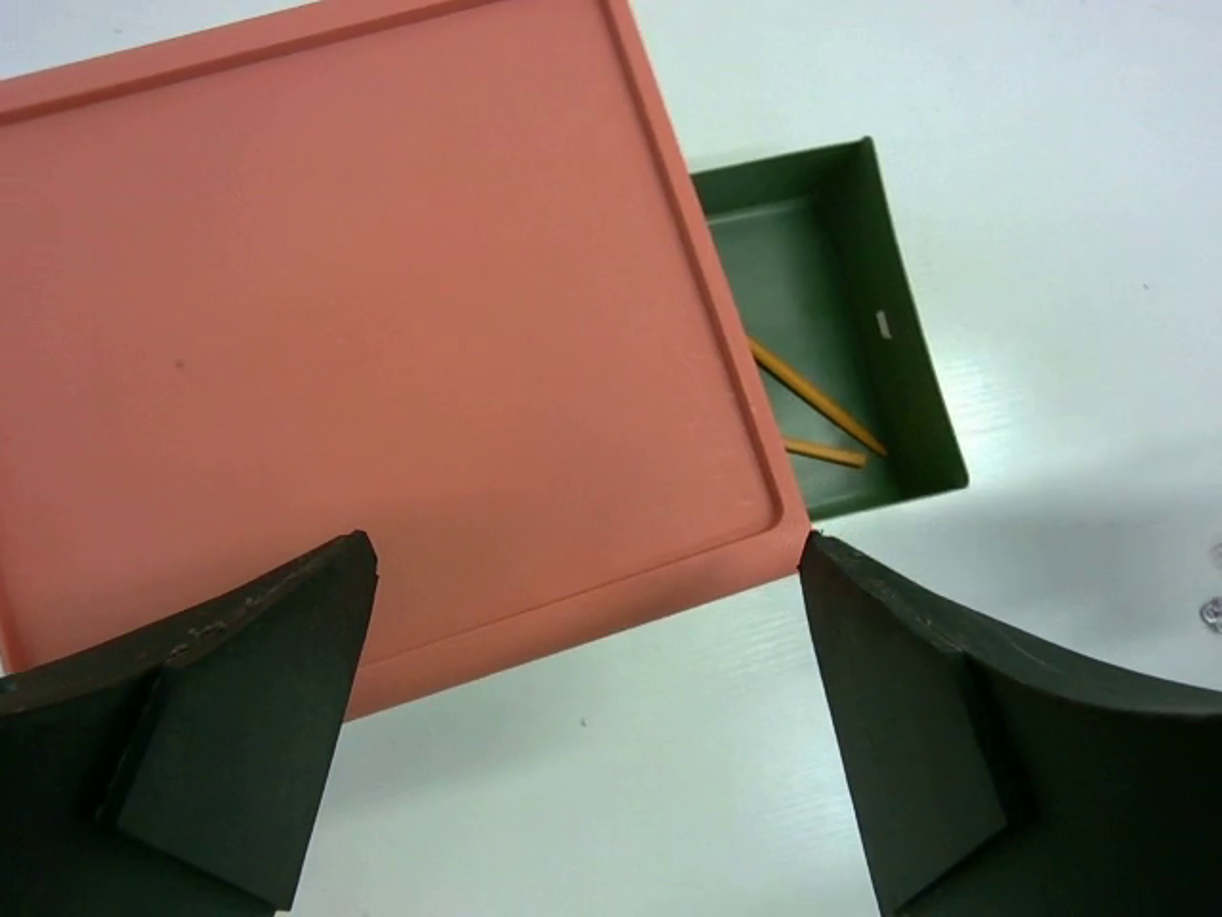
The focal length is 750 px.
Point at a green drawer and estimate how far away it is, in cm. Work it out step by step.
Location: (799, 224)
Endpoints: (782, 158), (881, 505)
Apparent span = sqrt((881 - 782)**2 + (505 - 158)**2) = 361 px
Actual span ~ 19.6 cm
Distance from the camera = focal length * actual span / apparent span = 750 * 19.6 / 361 = 40.7 cm
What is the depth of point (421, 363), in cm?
19.6
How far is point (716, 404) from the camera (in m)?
0.20
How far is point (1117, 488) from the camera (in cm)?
43.1
